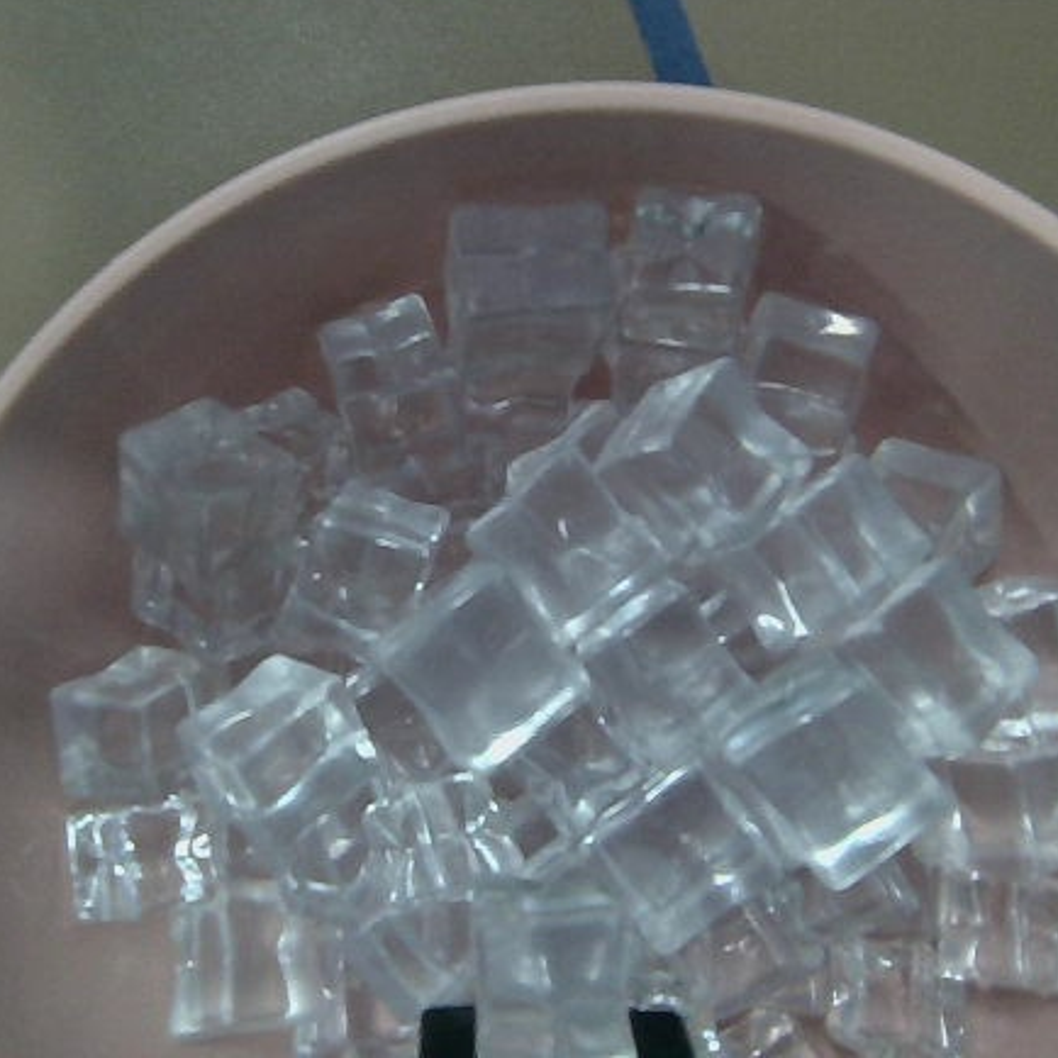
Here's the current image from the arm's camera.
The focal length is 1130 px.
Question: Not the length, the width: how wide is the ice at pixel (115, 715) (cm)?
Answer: around 2.0 centimetres

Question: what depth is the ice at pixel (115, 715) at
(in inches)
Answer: around 7.5 inches

